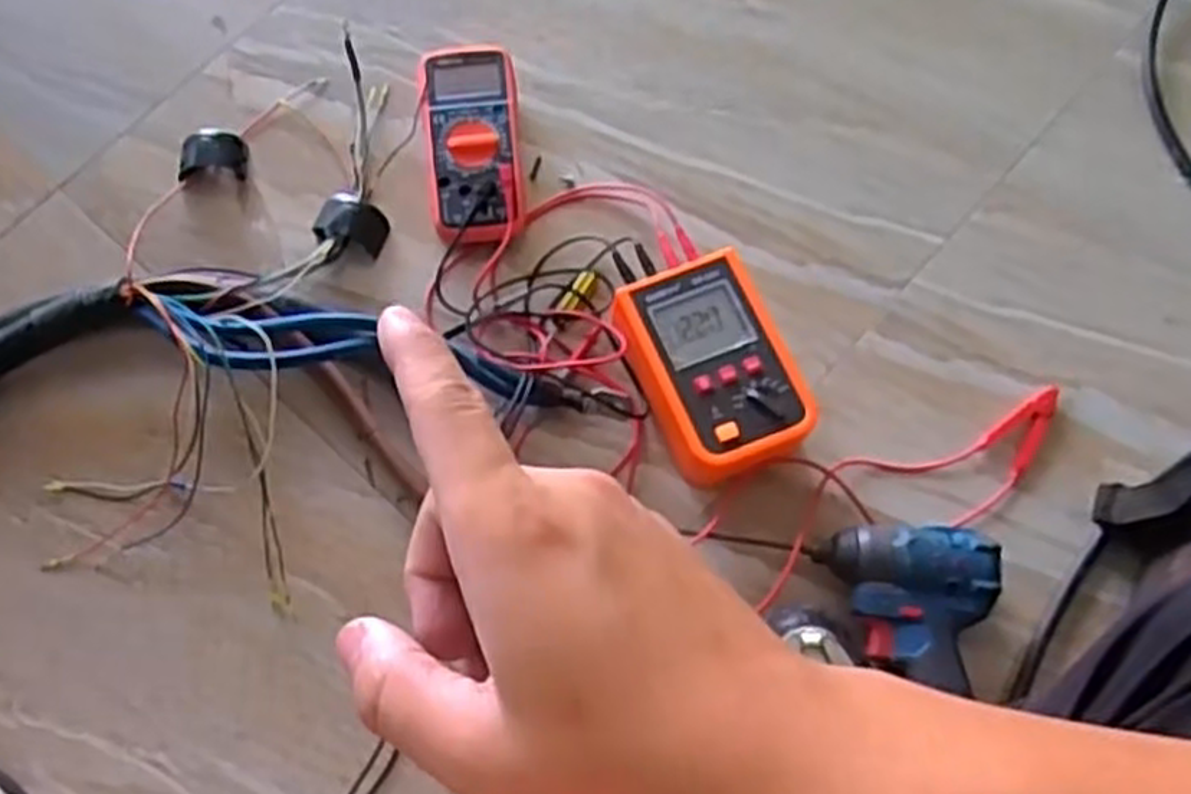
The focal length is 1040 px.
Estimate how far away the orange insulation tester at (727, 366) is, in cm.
80.2
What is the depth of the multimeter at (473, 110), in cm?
88.4
